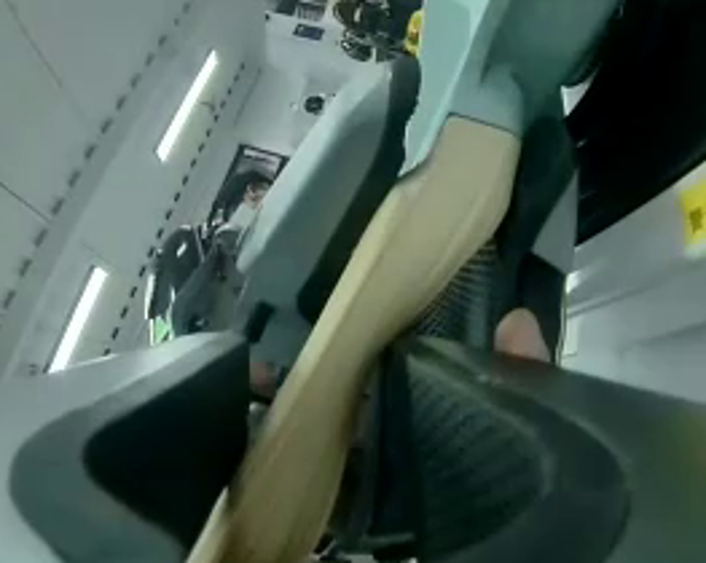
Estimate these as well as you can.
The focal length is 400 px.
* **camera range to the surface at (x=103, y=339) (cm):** 357.0
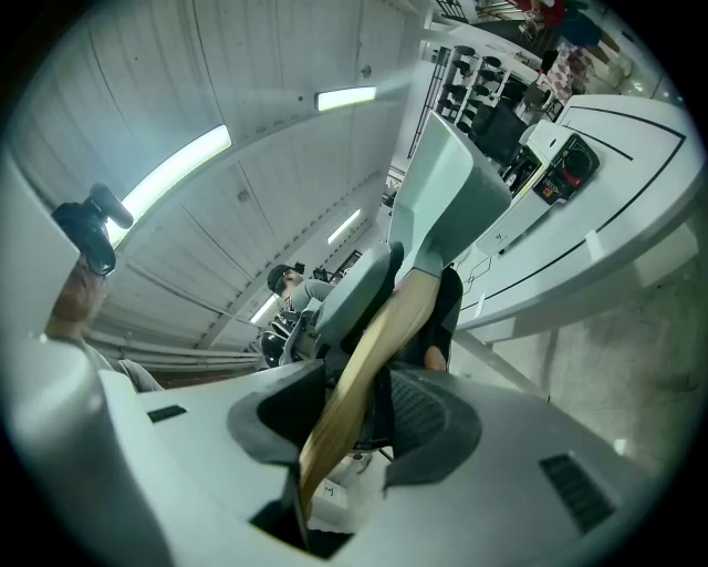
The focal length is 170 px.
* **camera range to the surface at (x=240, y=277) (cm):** 231.2
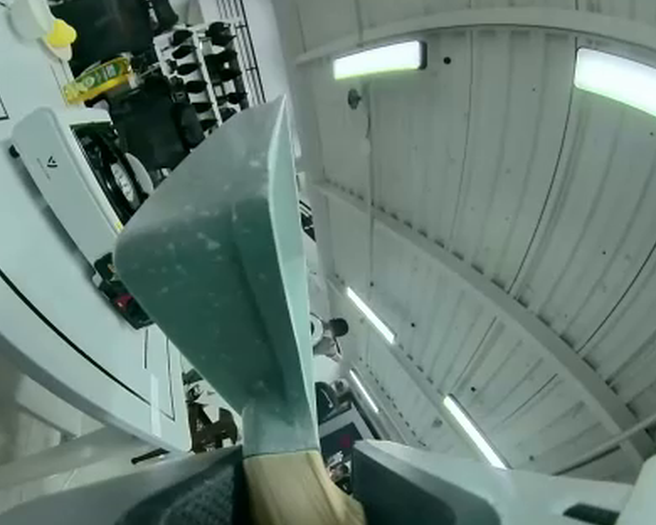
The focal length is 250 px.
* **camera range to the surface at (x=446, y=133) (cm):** 199.2
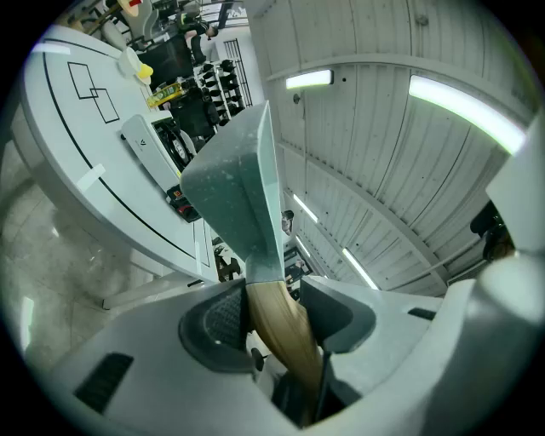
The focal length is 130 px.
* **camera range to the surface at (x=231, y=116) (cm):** 235.1
